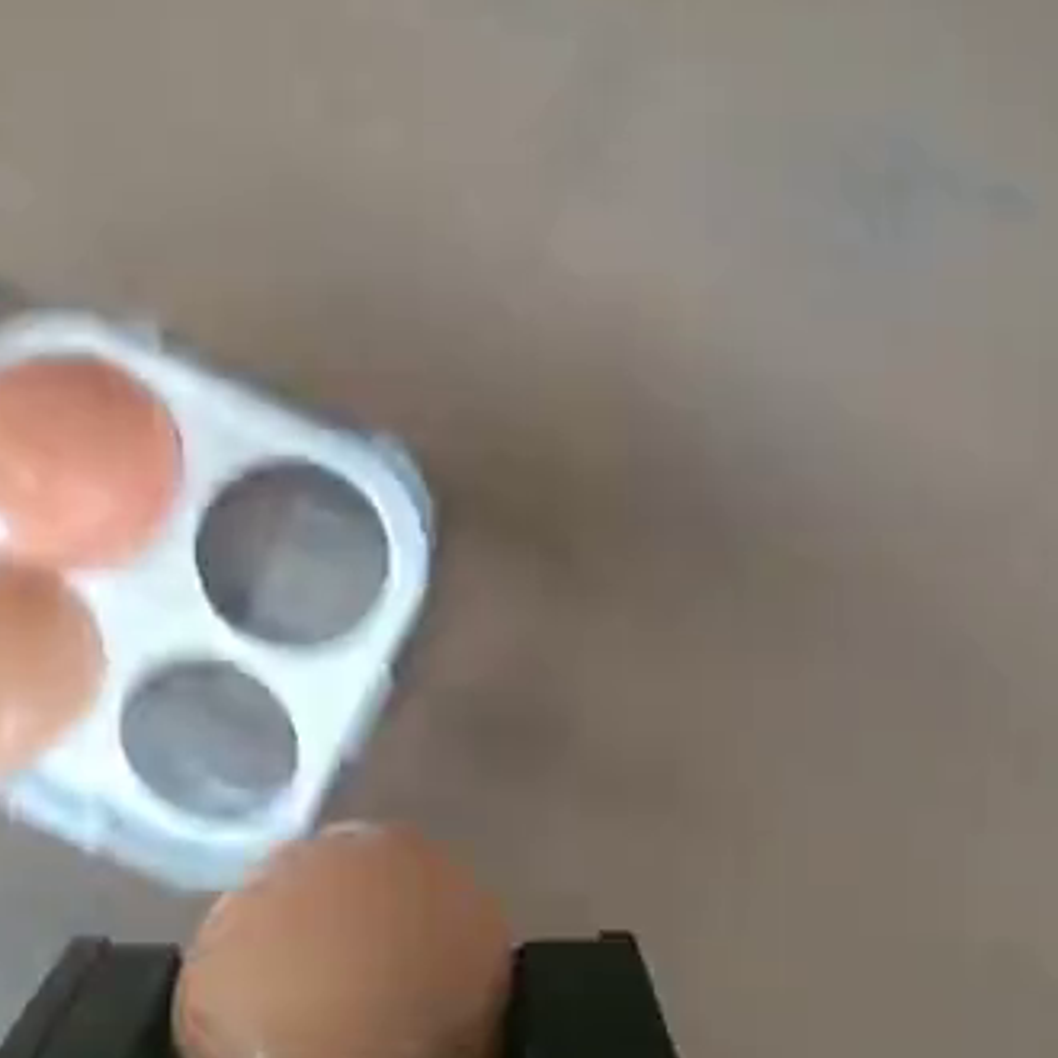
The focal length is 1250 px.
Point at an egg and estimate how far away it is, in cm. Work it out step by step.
Pixel: (341, 1008)
Endpoints: (174, 999), (498, 1038)
Size in the image = sqrt((498 - 174)^2 + (1038 - 999)^2) = 326 px
Physical size ≈ 3.3 cm
Distance = focal length * physical size / size in the image = 1250 * 3.3 / 326 = 12.7 cm
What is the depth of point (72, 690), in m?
0.254
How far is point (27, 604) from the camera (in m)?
0.249
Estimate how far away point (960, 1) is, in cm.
24.0
